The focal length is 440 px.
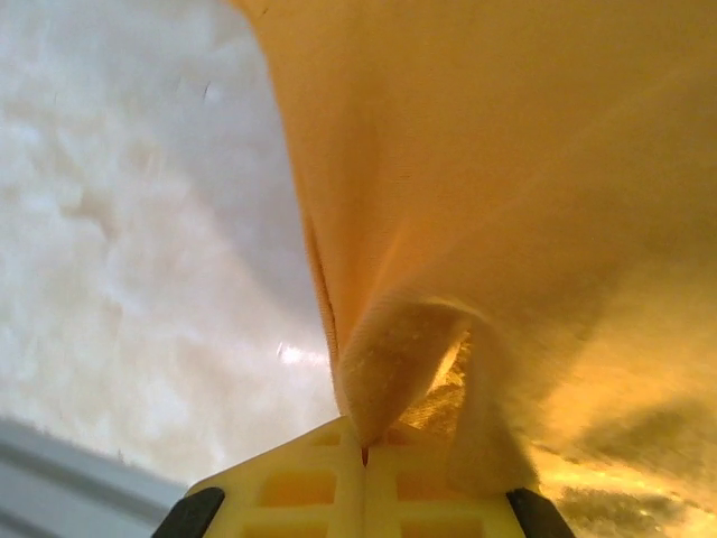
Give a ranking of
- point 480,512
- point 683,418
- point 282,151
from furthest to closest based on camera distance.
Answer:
point 282,151 > point 683,418 > point 480,512

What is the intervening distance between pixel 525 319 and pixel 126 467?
0.466ft

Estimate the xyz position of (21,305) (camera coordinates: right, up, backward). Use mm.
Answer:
(-127, -12, -164)

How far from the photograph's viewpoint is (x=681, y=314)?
0.083 m

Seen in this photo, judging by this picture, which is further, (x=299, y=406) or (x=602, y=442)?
(x=299, y=406)

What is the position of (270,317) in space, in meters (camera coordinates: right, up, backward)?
(-0.025, -0.012, -0.123)

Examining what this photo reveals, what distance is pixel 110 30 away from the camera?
0.136 metres

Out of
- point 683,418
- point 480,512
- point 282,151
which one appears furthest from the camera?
point 282,151

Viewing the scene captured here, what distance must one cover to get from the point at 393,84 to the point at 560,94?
3.8 cm

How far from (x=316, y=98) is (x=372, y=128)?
17 millimetres

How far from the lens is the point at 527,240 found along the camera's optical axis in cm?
9.4

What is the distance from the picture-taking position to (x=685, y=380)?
0.084m

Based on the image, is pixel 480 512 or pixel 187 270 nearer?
pixel 480 512

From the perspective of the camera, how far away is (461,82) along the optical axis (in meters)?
0.102

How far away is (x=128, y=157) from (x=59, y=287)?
5.6 centimetres

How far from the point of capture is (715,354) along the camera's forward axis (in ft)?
0.268

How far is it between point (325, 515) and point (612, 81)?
3.82 inches

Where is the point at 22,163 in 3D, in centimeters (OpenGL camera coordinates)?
(-12.1, 4.0, -15.7)

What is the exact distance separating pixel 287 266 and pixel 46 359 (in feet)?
0.362

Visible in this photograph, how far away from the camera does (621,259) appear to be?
0.285 feet

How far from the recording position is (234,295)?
0.417 ft

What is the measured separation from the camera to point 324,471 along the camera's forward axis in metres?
0.068

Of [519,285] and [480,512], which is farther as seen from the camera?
[519,285]
